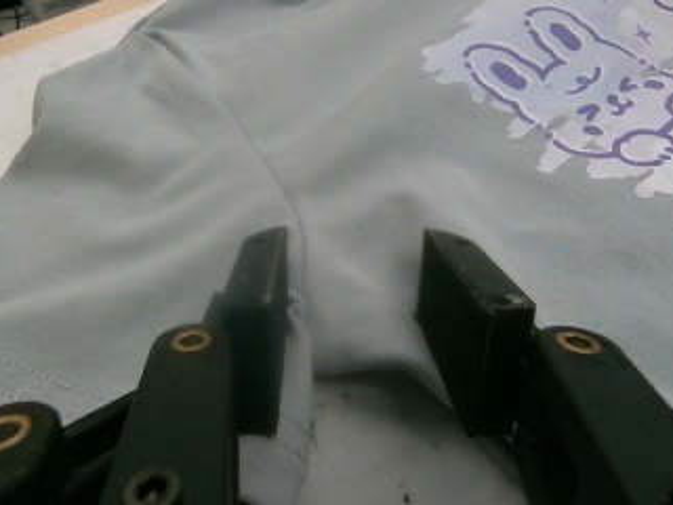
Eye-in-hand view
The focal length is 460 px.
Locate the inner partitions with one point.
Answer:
No inner partitions in view, so I can't say.
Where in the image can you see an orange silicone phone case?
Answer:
I can't find the orange silicone phone case in this picture.
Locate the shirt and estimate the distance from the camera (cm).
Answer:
(358, 211), 11.3 cm
